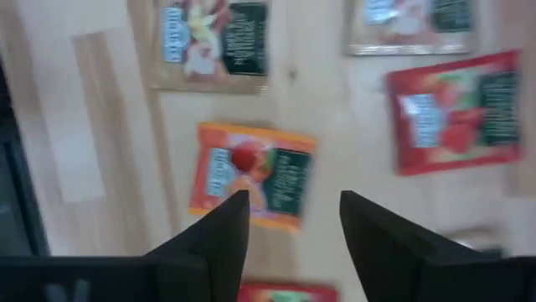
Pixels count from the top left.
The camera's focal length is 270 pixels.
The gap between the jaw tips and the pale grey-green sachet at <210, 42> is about 12 cm.
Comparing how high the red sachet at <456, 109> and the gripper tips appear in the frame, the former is higher.
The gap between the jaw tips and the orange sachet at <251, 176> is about 7 cm.
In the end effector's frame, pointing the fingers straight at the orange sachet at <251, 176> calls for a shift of 2 cm left and 2 cm down.
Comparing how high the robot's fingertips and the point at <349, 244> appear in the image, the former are higher.
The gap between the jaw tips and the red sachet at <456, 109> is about 12 cm.
